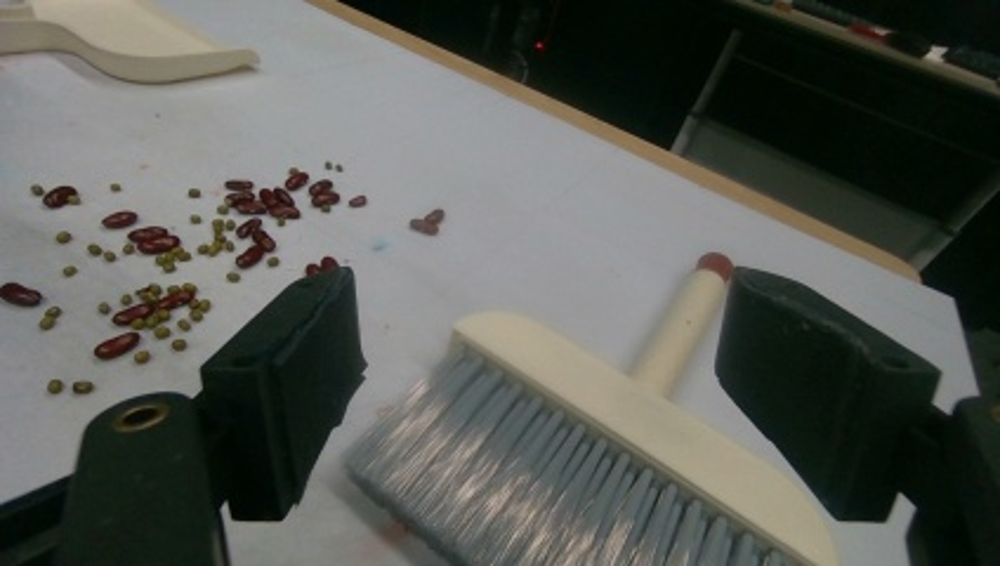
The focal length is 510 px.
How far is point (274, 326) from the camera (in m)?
0.074
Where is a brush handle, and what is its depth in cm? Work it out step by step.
Location: (689, 317)
Edges: (668, 312), (703, 332)
Apparent span = √((703 - 668)² + (332 - 312)²) = 40 px
Actual span ≈ 2.1 cm
Distance = focal length · actual span / apparent span = 510 · 2.1 / 40 = 26.8 cm
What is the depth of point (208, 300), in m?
0.220
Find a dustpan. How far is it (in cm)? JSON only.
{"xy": [102, 29], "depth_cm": 39.3}
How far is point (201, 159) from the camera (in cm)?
30.0
